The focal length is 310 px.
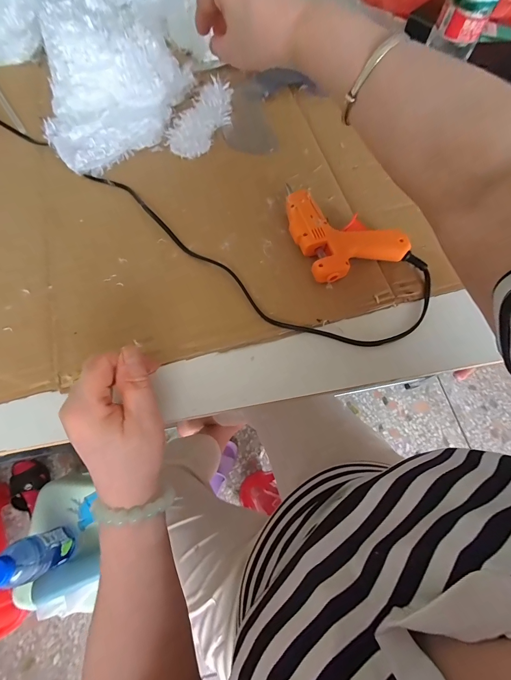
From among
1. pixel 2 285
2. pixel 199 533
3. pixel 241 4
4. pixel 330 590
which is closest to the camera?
pixel 330 590

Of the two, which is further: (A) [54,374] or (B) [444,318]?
(B) [444,318]

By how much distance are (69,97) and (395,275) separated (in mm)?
457

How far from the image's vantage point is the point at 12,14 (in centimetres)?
43.0

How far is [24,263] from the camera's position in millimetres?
330

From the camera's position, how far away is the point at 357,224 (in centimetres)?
34.6

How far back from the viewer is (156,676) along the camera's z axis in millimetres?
217

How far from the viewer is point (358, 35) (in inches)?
8.76

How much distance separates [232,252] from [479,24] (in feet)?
1.520

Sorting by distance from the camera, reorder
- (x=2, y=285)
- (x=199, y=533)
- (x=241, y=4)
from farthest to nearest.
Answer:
(x=199, y=533) > (x=2, y=285) > (x=241, y=4)

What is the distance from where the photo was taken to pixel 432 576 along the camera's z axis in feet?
0.603

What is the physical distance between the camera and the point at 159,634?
0.736 feet

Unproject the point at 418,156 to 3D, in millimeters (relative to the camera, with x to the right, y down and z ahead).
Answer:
(114, -128, 217)

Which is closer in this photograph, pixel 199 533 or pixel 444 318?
pixel 444 318

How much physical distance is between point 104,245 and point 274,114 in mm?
313

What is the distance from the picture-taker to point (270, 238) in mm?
352

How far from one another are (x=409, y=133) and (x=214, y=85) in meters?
0.330

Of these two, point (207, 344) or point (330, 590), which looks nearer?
point (330, 590)

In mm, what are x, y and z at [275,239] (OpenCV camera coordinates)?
(23, -113, 352)

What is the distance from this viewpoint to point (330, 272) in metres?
0.316

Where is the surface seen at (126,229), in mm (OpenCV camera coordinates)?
(-144, -124, 348)

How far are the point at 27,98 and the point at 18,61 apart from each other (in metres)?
0.085

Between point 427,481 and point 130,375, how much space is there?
8.47 inches
